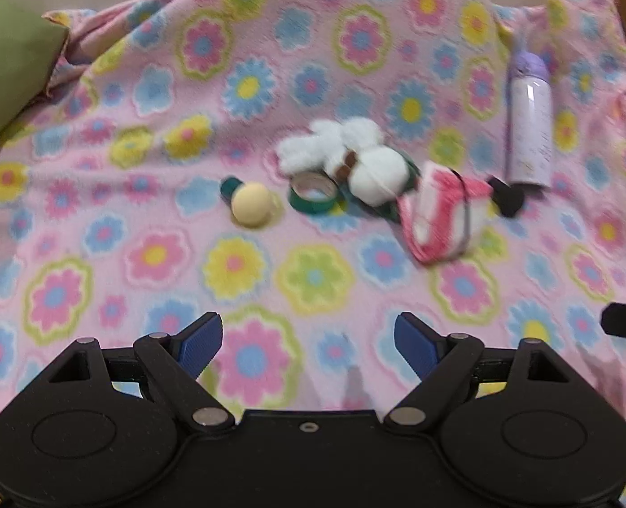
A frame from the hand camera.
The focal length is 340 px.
nearer of the surface at (96, 110) and the surface at (96, 307) = The surface at (96, 307).
nearer of the surface at (175, 480) and the surface at (286, 34) = The surface at (175, 480).
est. distance the surface at (286, 34) to the surface at (175, 480) = 39 cm.
